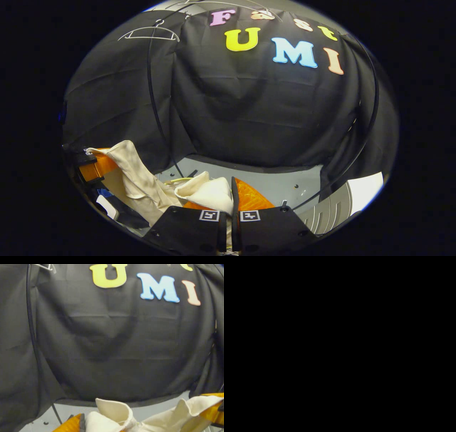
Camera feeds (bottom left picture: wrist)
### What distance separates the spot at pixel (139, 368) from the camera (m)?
0.934 metres.

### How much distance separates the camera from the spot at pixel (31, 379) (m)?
0.757 metres.

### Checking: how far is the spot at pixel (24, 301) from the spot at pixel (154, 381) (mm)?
1325 millimetres.

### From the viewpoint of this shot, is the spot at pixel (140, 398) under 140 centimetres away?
Yes.

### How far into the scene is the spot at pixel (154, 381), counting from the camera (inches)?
38.7 inches.

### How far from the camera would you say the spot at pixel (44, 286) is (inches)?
30.1 inches.

